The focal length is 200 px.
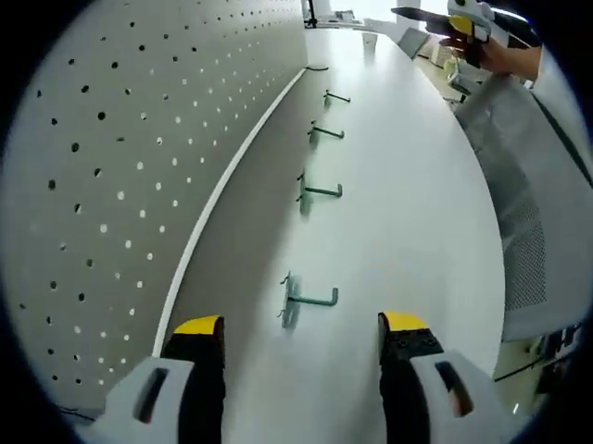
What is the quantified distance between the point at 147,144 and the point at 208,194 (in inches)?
3.79

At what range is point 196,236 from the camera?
0.183m

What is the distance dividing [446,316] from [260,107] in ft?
1.125

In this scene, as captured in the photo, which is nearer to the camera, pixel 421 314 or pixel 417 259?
pixel 421 314

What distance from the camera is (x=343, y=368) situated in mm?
121

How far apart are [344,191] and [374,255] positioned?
0.073 m

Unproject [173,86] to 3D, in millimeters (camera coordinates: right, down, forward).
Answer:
(-101, -112, 102)

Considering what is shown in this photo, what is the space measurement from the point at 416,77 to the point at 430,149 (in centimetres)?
38.1

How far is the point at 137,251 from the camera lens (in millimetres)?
112

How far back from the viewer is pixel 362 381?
113mm

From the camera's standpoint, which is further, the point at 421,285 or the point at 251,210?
the point at 251,210

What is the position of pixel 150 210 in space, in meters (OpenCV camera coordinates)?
(-0.117, -0.012, 0.121)

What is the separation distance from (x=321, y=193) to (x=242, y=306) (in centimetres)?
13.0

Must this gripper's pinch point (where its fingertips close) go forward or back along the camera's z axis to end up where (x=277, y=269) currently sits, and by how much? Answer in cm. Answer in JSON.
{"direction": "forward", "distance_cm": 4.0}

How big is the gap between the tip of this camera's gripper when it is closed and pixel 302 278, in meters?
0.035

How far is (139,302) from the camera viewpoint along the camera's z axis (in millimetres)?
113

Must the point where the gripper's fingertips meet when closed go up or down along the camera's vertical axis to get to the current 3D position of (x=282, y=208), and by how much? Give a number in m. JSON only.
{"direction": "up", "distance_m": 0.068}

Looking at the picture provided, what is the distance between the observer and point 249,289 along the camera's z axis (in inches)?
6.22

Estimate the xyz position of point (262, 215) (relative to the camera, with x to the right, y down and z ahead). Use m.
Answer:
(-0.036, -0.010, 0.190)

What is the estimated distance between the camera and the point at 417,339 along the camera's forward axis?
0.235 ft

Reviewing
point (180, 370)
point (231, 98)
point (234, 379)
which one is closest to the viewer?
point (180, 370)

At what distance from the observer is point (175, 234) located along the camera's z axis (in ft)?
0.508

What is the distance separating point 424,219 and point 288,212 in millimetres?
139

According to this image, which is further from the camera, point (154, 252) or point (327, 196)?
point (327, 196)

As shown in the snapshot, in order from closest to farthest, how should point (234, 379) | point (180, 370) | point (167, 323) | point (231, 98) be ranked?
point (180, 370)
point (234, 379)
point (167, 323)
point (231, 98)

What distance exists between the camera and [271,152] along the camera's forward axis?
232mm

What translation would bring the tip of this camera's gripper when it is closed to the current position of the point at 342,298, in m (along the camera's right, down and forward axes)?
(0.037, 0.008, 0.023)
